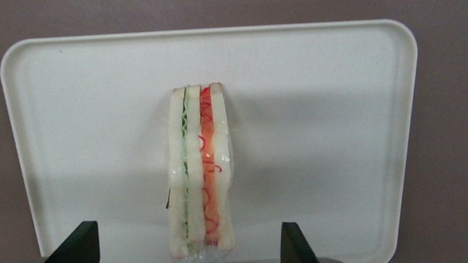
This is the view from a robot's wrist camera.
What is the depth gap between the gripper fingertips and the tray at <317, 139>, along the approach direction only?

15.0 cm.

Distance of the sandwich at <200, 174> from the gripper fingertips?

7.5 cm.

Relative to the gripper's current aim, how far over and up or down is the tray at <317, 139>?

11.5 cm right, 1.6 cm up.

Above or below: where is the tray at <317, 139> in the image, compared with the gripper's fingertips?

Above.

